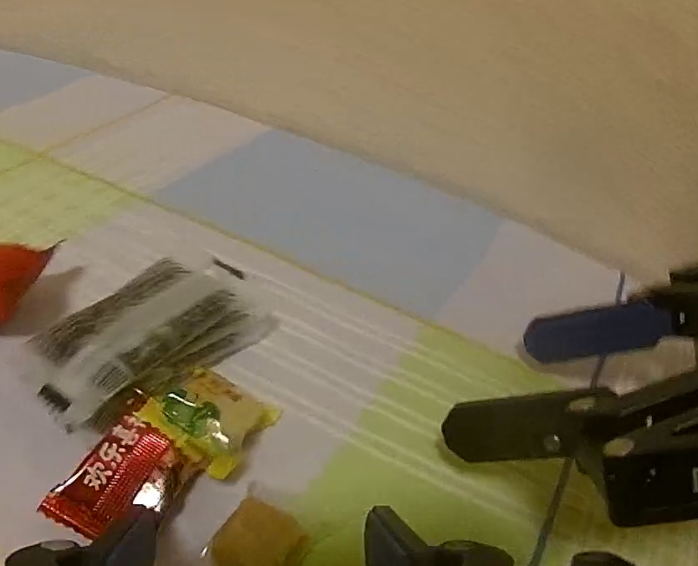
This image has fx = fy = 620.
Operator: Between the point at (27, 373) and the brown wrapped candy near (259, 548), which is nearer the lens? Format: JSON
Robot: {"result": "brown wrapped candy near (259, 548)"}
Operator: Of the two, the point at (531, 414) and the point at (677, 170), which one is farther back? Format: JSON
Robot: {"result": "point at (677, 170)"}
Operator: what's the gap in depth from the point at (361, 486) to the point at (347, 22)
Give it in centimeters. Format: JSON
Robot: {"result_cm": 14.9}
